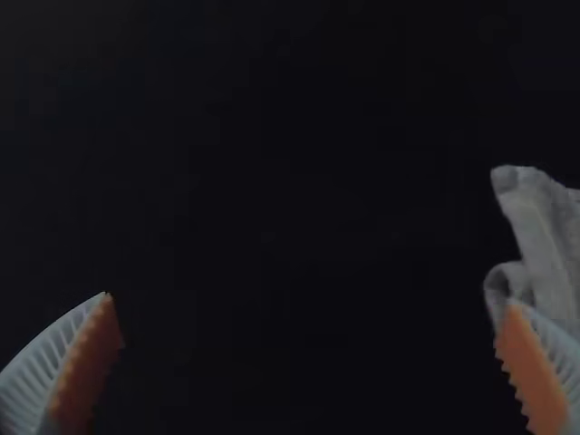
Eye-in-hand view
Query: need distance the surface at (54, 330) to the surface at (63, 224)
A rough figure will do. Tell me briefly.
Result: Roughly 106 millimeters in a straight line.
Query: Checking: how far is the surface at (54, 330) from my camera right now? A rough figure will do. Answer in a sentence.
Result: I'd say 96 millimeters.
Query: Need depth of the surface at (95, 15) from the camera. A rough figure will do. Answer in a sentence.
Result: The surface at (95, 15) sits about 243 millimeters away.
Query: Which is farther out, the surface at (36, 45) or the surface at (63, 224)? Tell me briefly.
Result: The surface at (36, 45), by depth.
